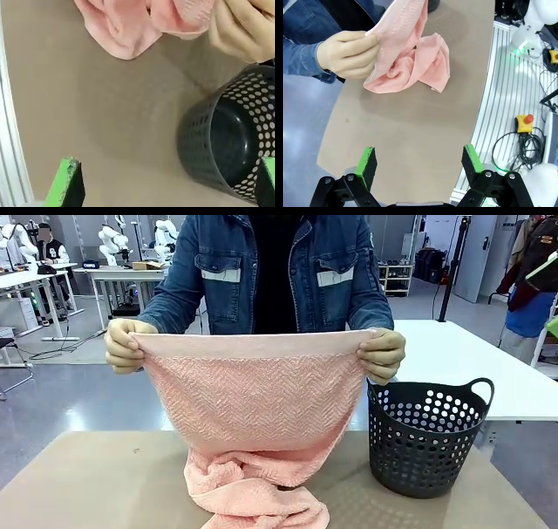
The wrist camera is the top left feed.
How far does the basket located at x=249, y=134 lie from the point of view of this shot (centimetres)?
Approximately 70.1 cm.
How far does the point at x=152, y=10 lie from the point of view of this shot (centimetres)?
Approximately 65.3 cm.
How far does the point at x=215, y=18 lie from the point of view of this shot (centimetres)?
Approximately 32.8 cm.
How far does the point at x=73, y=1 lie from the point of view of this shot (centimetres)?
Approximately 65.3 cm.
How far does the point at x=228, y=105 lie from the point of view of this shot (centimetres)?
Approximately 69.0 cm.
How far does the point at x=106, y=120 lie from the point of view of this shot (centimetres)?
Approximately 63.3 cm.
